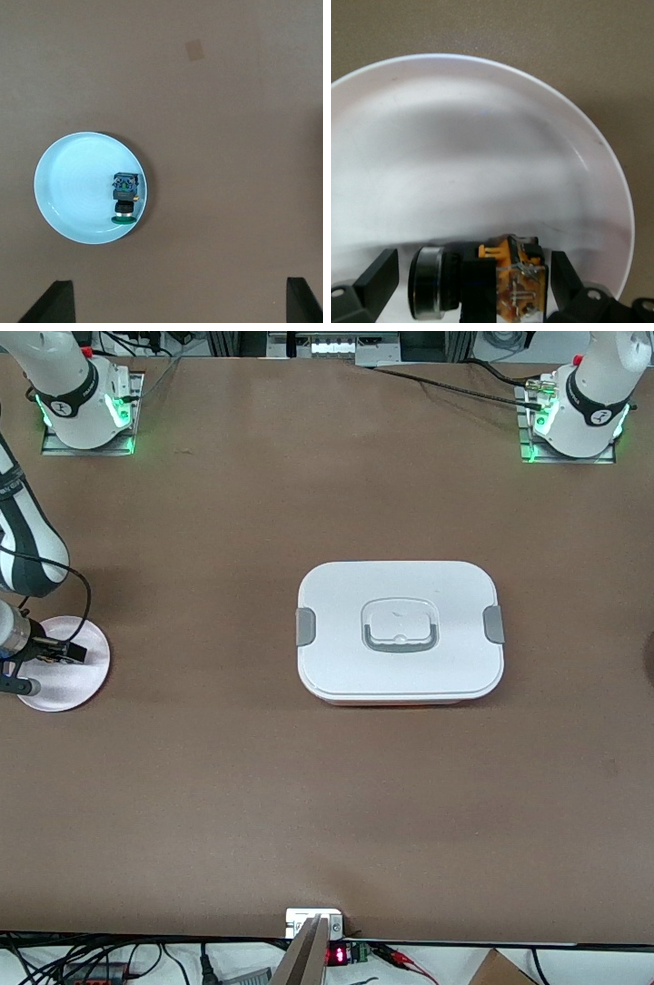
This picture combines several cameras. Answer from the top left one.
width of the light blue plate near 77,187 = 7.3 inches
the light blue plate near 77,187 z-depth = 23.3 inches
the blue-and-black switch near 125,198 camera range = 22.2 inches
